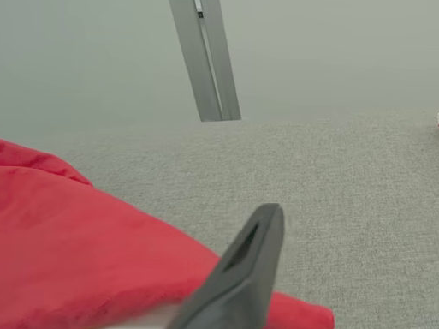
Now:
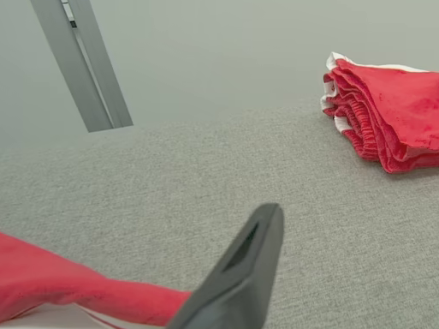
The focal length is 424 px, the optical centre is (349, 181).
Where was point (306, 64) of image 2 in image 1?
[411, 73]
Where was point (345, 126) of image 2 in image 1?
out of view
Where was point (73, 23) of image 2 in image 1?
[200, 14]
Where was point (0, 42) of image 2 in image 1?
[134, 27]
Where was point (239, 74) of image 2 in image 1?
[344, 77]
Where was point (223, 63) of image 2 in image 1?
[331, 65]
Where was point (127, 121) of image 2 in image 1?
[235, 111]
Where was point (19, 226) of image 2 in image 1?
[151, 205]
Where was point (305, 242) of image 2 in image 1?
[425, 263]
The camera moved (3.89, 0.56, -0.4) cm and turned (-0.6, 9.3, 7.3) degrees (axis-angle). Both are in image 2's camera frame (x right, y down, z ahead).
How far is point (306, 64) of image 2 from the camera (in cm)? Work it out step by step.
Match in image 1: (411, 73)
Lens distortion: small
Without the rotation = (411, 73) rotated by (0.6, -9.3, -7.3) degrees = (328, 67)
Disparity in x = 328 - 306 = 22 px
Pixels from centre = 328 - 349 = -21 px
Depth = (focal length * move right - pixels from centre * move ahead) / disparity = (424 * 3.89 - (-21) * (-0.4)) / 22 = (1649.36 - 8.4) / 22 = 1640.96 / 22 = 74.6 cm
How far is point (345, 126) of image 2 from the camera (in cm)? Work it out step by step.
Match in image 1: out of view, so can't triangulate
Depth by eye ≈ 39.2 cm
